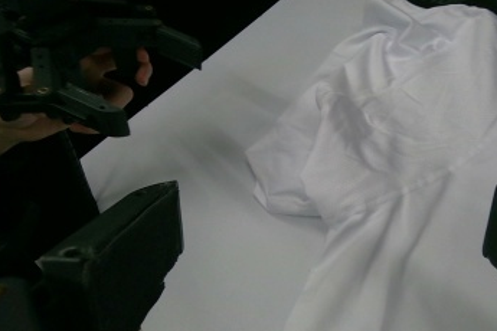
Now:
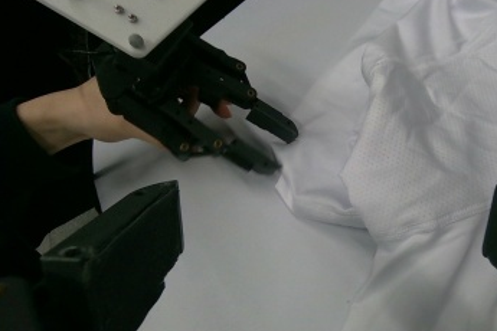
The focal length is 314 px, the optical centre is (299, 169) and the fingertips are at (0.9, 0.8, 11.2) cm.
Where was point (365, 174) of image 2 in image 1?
[317, 175]
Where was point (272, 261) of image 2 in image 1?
[251, 246]
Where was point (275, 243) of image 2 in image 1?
[253, 233]
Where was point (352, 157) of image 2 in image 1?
[307, 163]
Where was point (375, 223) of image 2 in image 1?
[325, 209]
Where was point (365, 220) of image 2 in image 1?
[318, 208]
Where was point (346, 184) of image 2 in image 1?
[304, 182]
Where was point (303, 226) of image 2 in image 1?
[275, 220]
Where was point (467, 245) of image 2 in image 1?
[387, 220]
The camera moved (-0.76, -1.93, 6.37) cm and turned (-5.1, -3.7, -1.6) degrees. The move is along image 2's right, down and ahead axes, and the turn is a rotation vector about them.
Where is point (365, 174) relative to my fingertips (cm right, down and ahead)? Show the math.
In image 1: (317, 175)
Lens distortion: small
Corrected for the turn = (317, 175) rotated by (5.1, 3.7, 1.6) degrees = (338, 148)
Disparity in x = 338 - 365 = -27 px
Pixels from centre = 338 - 299 = 39 px
Depth = (focal length · move right - pixels from centre · move ahead) / disparity = (314 · (-0.76) - 39 · 6.37) / (-27) = (-238.64 - 248.43) / (-27) = -487.07 / (-27) = 18.0 cm
Right of the camera = (x - centre x) · depth / focal length = (365 - 299) · 18.0 / 314 = 3.8 cm
Down from the camera = (y - centre y) · depth / focal length = (174 - 169) · 18.0 / 314 = 0.3 cm
Offset = (right, down, depth) - fingertips = (3.8, 0.3, 18.0) - (0.9, 0.8, 11.2) = (2.9, -0.5, 6.8) cm
Between the fingers? no
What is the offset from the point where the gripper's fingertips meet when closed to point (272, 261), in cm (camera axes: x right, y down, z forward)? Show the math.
In image 1: (251, 246)
Lens distortion: small
Corrected for the turn = (251, 246) rotated by (5.1, 3.7, 1.6) degrees = (271, 215)
Disparity in y = 215 - 261 = -46 px
Pixels from centre = 215 - 169 = 46 px
Depth = (focal length · move down - pixels from centre · move ahead) / disparity = (314 · (-1.93) - 46 · 6.37) / (-46) = (-606.02 - 293.02) / (-46) = -899.04 / (-46) = 19.5 cm
Right of the camera = (x - centre x) · depth / focal length = (272 - 299) · 19.5 / 314 = -1.7 cm
Down from the camera = (y - centre y) · depth / focal length = (261 - 169) · 19.5 / 314 = 5.7 cm
Offset = (right, down, depth) - fingertips = (-1.7, 5.7, 19.5) - (0.9, 0.8, 11.2) = (-2.6, 4.9, 8.3) cm
Between the fingers? no
